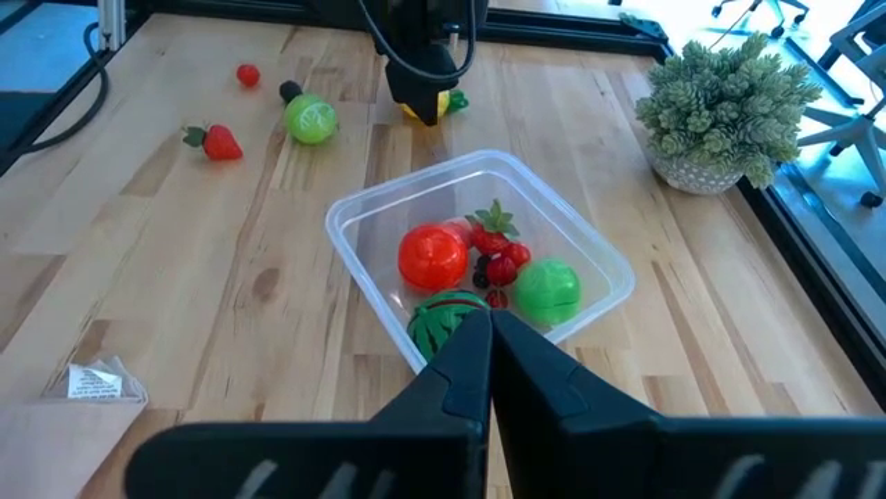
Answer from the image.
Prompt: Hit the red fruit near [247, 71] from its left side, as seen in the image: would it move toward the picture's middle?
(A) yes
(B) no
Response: (A)

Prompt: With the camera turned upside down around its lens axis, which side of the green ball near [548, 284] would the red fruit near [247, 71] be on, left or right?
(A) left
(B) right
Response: (B)

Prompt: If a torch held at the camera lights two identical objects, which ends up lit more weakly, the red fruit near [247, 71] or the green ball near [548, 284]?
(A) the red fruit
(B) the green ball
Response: (A)

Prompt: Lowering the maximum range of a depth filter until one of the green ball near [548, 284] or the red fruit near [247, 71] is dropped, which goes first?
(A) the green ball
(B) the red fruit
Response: (B)

